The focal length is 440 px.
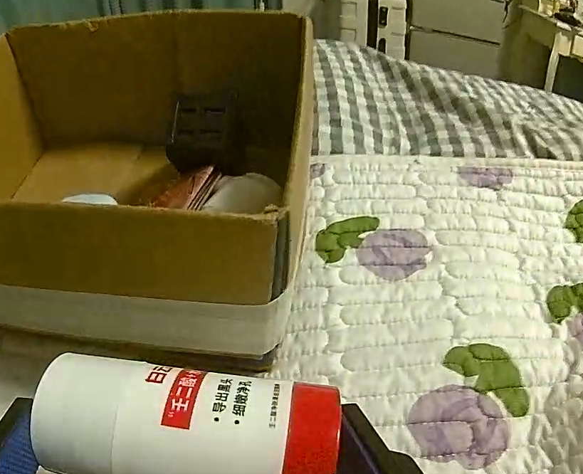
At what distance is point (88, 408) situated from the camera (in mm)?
90

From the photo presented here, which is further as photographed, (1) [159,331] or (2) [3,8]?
(2) [3,8]

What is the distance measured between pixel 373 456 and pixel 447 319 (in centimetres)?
15.5

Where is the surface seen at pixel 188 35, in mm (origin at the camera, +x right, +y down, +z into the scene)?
(-60, -135, 263)

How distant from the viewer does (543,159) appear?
31.5 cm

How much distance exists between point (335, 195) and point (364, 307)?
0.303 ft

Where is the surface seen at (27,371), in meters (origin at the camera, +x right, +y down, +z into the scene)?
(-0.139, 0.071, 0.196)

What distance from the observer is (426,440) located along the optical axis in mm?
176

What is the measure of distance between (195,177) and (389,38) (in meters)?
1.607

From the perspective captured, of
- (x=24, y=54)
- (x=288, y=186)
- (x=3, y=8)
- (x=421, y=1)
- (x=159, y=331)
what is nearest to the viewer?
(x=288, y=186)

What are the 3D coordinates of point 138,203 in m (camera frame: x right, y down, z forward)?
(-0.100, -0.024, 0.278)

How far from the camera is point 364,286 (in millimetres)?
246

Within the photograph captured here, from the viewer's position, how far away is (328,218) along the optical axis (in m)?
0.285

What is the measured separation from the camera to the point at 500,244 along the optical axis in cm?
27.1

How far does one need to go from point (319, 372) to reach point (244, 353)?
0.133 ft

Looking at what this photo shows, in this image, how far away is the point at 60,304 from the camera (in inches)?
6.45

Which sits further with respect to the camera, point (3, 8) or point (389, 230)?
point (3, 8)

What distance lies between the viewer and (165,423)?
0.090m

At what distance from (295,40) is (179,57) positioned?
0.260 ft

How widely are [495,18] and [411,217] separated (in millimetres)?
1715

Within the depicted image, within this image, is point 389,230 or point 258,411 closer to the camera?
point 258,411

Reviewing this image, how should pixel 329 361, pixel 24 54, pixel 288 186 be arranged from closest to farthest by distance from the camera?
pixel 288 186, pixel 329 361, pixel 24 54

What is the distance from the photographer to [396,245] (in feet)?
0.882
